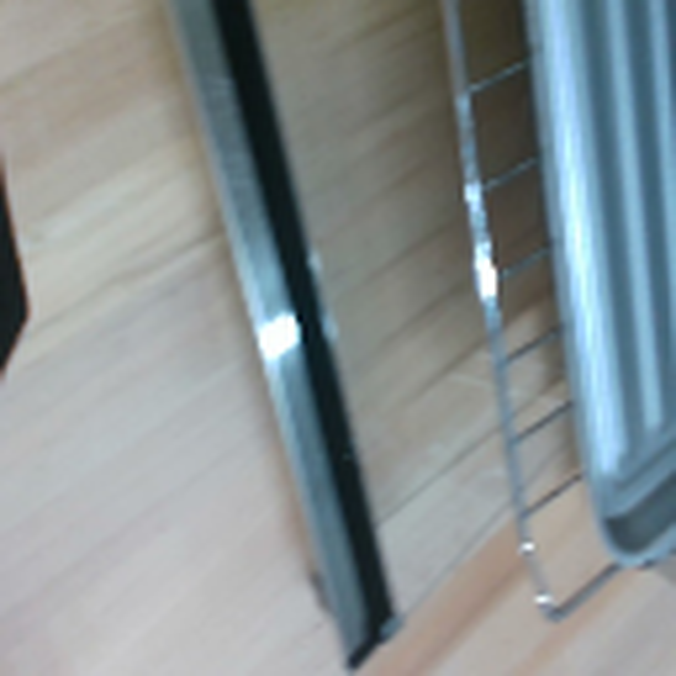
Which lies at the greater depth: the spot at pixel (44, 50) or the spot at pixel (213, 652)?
the spot at pixel (213, 652)
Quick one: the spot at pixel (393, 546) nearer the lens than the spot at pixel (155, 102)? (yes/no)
no
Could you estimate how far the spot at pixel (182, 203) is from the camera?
28 centimeters
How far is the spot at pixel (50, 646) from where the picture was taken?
28 centimeters
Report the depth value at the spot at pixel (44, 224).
26 centimeters
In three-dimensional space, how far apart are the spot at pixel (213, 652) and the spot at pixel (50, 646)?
7 centimeters
